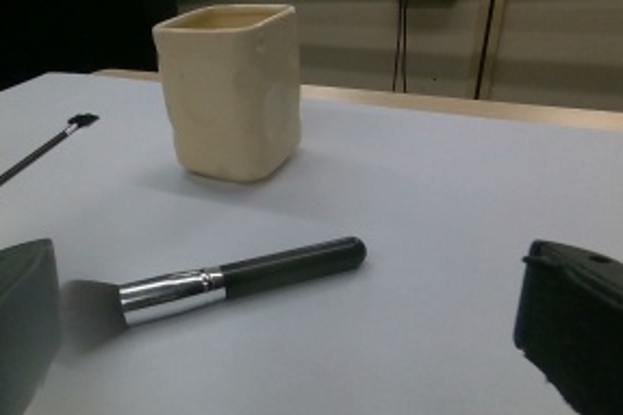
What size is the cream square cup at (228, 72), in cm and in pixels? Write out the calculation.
Actual size ≈ 13.5 cm
Endpoints: (223, 7), (237, 180)
Size in the image = √((237 − 223)² + (180 − 7)²) = 174 px
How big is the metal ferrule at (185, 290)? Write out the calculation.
Actual size ≈ 4.9 cm
Endpoints: (122, 305), (221, 283)
Size in the image = √((221 − 122)² + (305 − 283)²) = 101 px
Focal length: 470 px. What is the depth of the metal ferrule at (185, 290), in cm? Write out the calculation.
Depth = focal length × actual size ÷ size in the image = 470 × 4.9 ÷ 101 = 22.8 cm
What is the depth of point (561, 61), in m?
1.26
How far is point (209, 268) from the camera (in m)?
0.24
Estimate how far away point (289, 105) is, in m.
0.34
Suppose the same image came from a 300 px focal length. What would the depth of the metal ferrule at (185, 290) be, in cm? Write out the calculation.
Depth = focal length × actual size ÷ size in the image = 300 × 4.9 ÷ 101 = 14.6 cm
